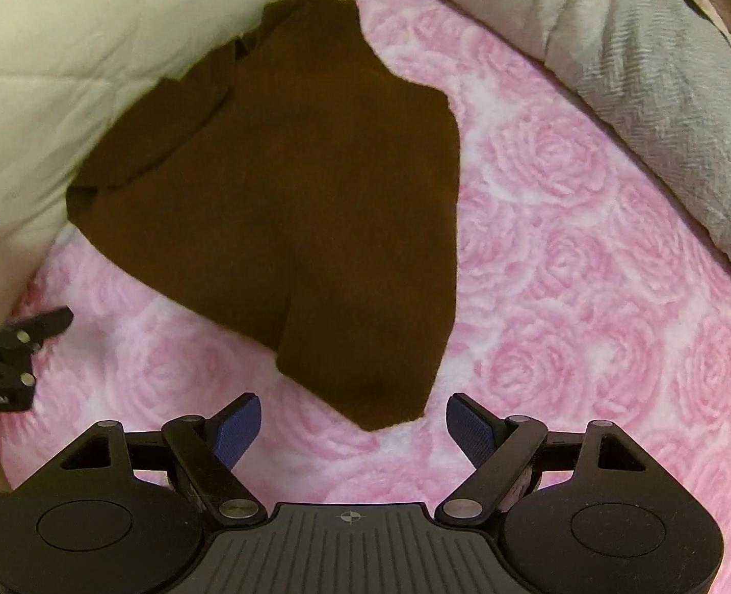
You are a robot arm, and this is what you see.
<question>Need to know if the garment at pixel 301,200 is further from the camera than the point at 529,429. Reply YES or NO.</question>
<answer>YES.</answer>
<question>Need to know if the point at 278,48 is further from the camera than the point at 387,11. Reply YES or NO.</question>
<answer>NO.</answer>
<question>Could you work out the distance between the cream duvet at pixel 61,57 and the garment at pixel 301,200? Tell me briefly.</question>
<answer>It comes to 0.261 m.</answer>
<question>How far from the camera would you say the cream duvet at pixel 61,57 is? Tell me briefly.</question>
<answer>Roughly 0.193 m from the viewpoint.</answer>
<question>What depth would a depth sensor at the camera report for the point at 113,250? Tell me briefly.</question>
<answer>The camera is 0.289 m from the point at 113,250.</answer>
